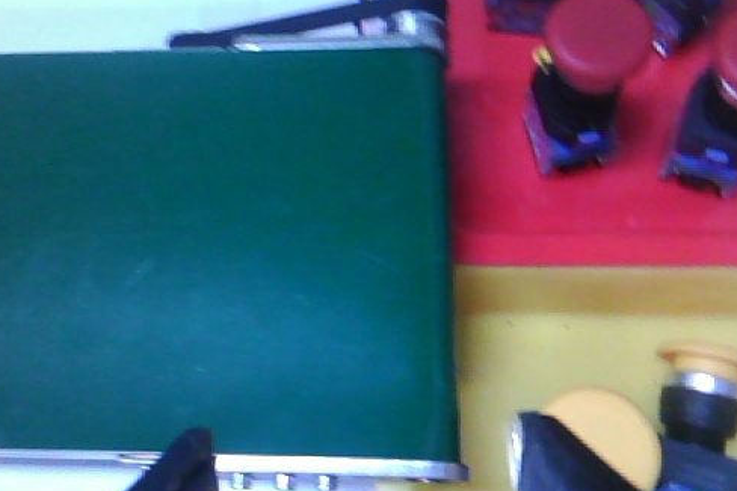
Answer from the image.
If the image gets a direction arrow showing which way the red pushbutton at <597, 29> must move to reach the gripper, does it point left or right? left
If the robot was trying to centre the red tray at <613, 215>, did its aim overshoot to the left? yes
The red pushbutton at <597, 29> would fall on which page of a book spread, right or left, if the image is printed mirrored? left
